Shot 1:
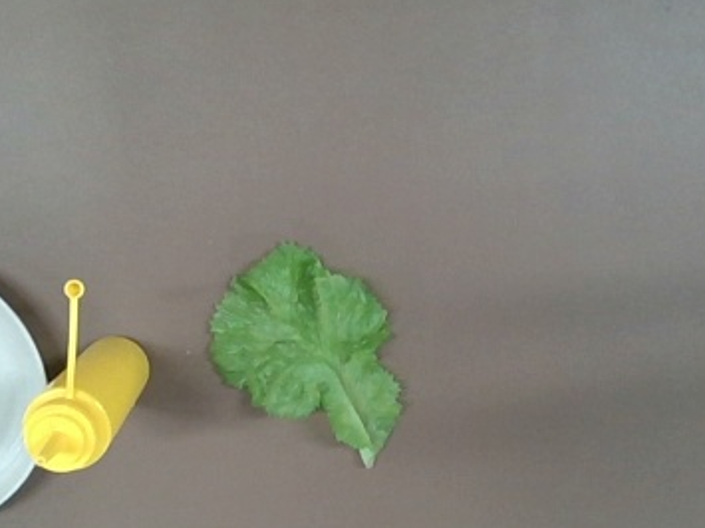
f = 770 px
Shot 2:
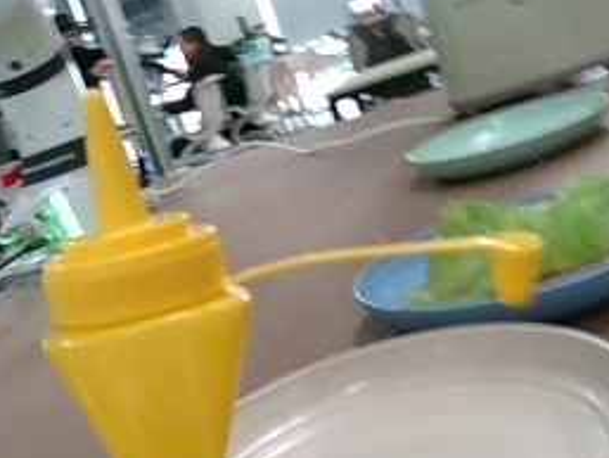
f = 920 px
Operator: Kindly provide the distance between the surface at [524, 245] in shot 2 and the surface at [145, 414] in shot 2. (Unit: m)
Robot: approximately 0.249m
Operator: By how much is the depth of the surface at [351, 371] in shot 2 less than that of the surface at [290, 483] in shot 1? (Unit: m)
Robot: 0.122m
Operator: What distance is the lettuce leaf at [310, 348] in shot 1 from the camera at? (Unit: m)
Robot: approximately 0.535m
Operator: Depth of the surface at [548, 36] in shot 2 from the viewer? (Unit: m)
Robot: approximately 1.215m
